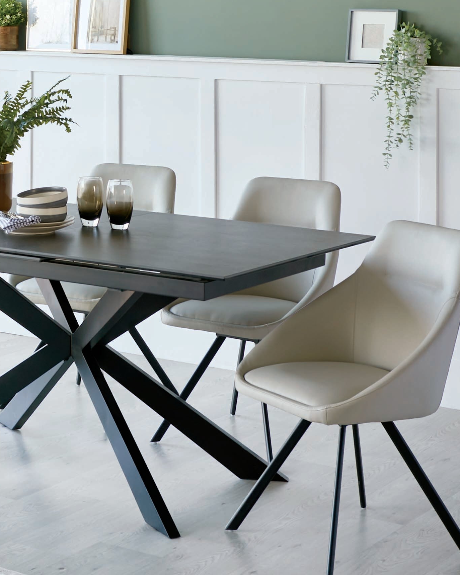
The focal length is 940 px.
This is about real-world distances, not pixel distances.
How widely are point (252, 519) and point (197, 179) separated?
6.73ft

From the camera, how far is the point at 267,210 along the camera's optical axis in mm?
3715

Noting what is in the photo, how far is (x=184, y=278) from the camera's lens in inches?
98.2

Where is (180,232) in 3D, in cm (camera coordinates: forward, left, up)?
(305, 16, 18)

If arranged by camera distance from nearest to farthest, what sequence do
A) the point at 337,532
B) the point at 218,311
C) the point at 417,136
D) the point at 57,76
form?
the point at 337,532 < the point at 218,311 < the point at 417,136 < the point at 57,76

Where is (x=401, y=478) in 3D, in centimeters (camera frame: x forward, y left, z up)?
(323, -59, -66)

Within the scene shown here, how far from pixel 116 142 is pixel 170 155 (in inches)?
12.6

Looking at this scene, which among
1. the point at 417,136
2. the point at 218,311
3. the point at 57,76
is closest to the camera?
the point at 218,311

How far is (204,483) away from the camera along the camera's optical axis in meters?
3.19

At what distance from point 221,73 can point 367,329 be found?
1.89 m

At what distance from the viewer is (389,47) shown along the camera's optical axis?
3.87 m

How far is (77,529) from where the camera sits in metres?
2.83

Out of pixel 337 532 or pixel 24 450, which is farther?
pixel 24 450

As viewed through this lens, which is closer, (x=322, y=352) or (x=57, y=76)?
(x=322, y=352)

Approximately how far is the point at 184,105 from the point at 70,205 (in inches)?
46.3

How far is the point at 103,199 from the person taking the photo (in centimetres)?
357

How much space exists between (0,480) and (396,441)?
140 centimetres

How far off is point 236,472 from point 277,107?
181cm

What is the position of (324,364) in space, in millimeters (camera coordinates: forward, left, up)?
(2879, -289, -235)

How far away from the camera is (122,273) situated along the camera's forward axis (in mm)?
2541

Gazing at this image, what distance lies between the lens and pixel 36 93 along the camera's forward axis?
4.96 meters

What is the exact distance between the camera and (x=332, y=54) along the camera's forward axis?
4.16 metres

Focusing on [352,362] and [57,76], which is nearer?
[352,362]
